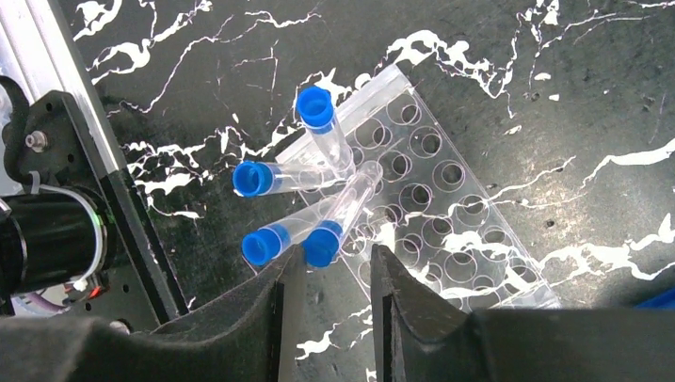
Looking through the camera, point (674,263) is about 183 mm away.
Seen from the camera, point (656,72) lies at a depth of 182 mm.
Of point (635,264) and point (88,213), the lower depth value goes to point (635,264).
